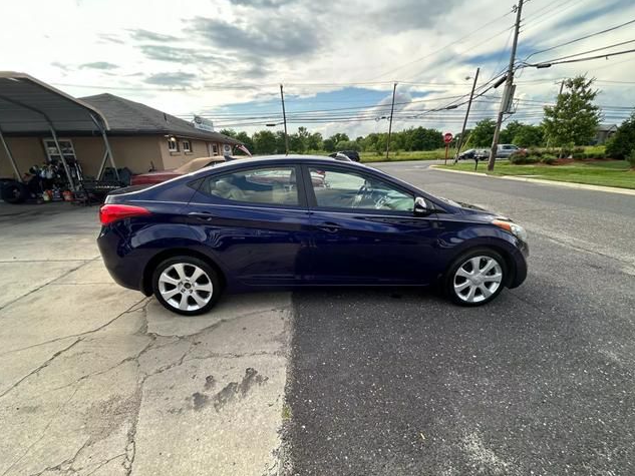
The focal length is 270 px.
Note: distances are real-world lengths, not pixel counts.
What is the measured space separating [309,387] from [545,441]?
146cm

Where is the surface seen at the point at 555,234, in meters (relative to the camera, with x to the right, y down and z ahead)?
(4.63, -0.06, 5.33)

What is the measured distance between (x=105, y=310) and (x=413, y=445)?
10.9ft

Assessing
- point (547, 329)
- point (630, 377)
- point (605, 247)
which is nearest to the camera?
point (630, 377)

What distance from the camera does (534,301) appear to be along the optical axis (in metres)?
3.06

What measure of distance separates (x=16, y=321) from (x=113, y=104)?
654 inches

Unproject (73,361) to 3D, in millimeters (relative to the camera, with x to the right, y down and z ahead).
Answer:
(-2052, 1039, 2292)

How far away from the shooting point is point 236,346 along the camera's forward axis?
7.98 feet

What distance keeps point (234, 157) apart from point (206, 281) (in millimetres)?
1930

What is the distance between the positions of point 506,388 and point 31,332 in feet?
14.0

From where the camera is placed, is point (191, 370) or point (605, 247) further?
point (605, 247)

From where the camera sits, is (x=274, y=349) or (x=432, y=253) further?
(x=432, y=253)

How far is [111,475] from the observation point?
1457mm

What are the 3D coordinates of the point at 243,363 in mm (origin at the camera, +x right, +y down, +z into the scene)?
(-611, 1031, 2241)

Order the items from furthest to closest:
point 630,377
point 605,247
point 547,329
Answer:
point 605,247 > point 547,329 > point 630,377

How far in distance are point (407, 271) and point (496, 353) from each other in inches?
40.0

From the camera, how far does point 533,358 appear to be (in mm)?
2246

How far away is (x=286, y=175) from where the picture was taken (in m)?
2.84

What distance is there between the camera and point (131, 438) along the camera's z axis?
1.65m

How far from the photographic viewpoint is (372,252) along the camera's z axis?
2.78 m

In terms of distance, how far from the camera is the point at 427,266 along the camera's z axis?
2.87 m

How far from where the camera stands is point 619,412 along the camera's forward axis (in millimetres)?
1769

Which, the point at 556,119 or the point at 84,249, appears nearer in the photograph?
the point at 84,249
